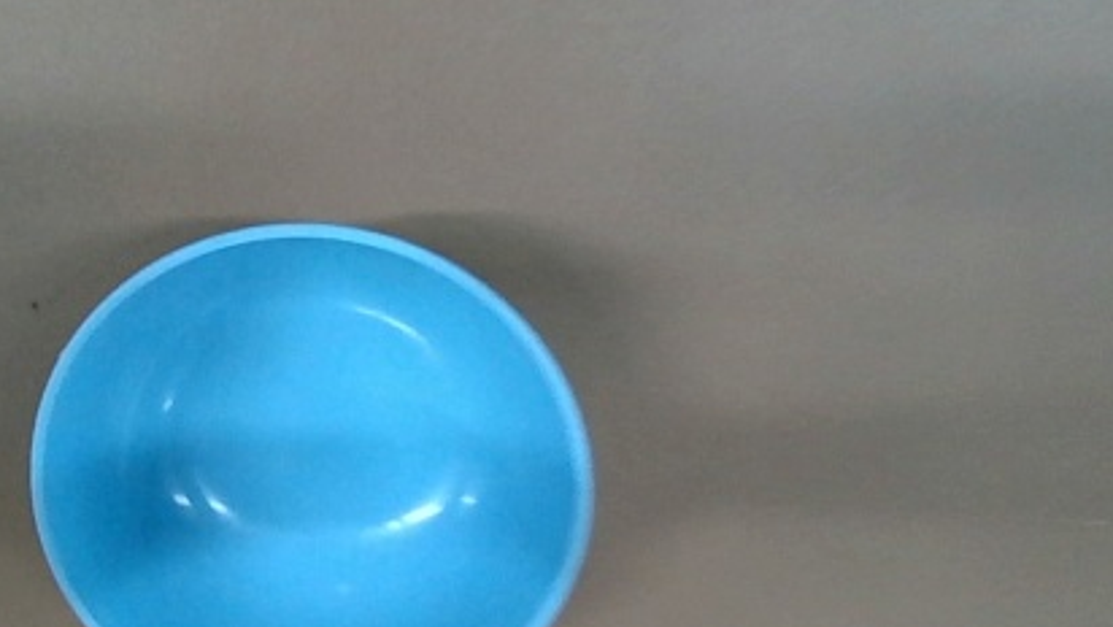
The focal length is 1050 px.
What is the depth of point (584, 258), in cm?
29.5
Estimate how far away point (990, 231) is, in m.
0.291
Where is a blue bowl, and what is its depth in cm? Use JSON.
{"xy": [312, 458], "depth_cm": 30.1}
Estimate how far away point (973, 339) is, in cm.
29.9
